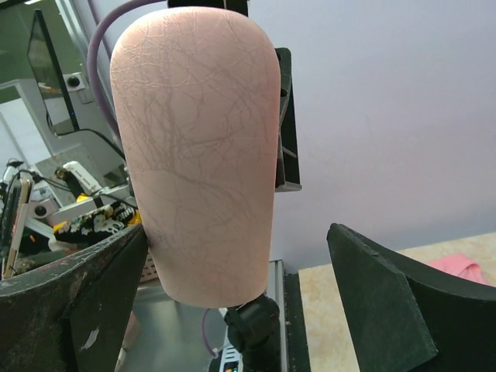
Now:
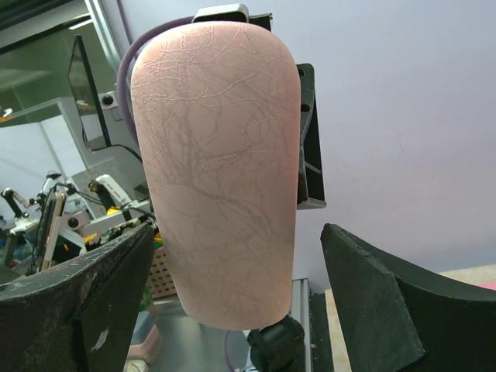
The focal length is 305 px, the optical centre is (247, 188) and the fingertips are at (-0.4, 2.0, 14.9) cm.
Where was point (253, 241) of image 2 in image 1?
[233, 224]
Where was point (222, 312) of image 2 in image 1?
[202, 292]
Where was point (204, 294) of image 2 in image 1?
[185, 275]
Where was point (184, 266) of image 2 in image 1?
[166, 249]
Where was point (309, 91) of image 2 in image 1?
[286, 76]
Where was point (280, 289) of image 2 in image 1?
[258, 269]
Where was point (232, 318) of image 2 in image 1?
[212, 296]
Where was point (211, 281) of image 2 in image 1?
[192, 263]
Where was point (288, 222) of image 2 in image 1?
[267, 206]
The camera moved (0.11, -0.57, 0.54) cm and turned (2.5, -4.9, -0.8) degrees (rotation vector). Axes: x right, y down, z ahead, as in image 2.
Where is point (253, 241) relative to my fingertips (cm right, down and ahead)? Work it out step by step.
In image 1: (233, 224)
Lens distortion: small
With the camera's turn undone = (233, 224) rotated by (-2.5, 4.9, 0.8) degrees = (258, 238)
Parallax in x = 258 - 253 = 5 px, too small to triangulate
Depth by eye ≈ 12.6 cm
Right of the camera = (x - centre x) · depth / focal length = (253 - 247) · 12.6 / 305 = 0.2 cm
Down from the camera = (y - centre y) · depth / focal length = (241 - 188) · 12.6 / 305 = 2.2 cm
Offset = (right, down, depth) - fingertips = (0.2, 2.2, 12.6) - (-0.4, 2.0, 14.9) = (0.6, 0.2, -2.3) cm
Would closing now pinch that exact spot? maybe
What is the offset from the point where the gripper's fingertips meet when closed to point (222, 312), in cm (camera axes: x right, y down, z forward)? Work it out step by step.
In image 1: (202, 292)
Lens distortion: small
With the camera's turn undone = (202, 292) rotated by (-2.5, 4.9, 0.8) degrees = (226, 306)
Parallax in y = 306 - 312 = -6 px, too small to triangulate
Depth by eye ≈ 14.1 cm
Right of the camera = (x - centre x) · depth / focal length = (222 - 247) · 14.1 / 305 = -1.2 cm
Down from the camera = (y - centre y) · depth / focal length = (312 - 188) · 14.1 / 305 = 5.7 cm
Offset = (right, down, depth) - fingertips = (-1.2, 5.7, 14.1) - (-0.4, 2.0, 14.9) = (-0.8, 3.7, -0.8) cm
Would closing now pinch that exact spot? no
